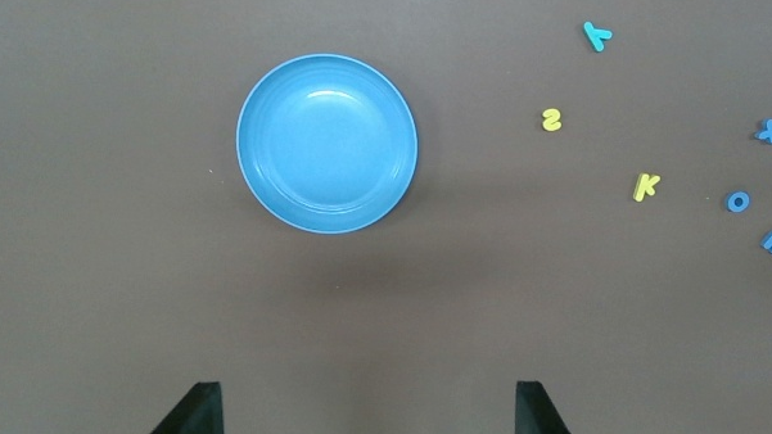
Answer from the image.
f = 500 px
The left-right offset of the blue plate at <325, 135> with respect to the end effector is 7.6 cm left.
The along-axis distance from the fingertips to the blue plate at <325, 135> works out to 40.5 cm.
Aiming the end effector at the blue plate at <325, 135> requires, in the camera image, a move up.
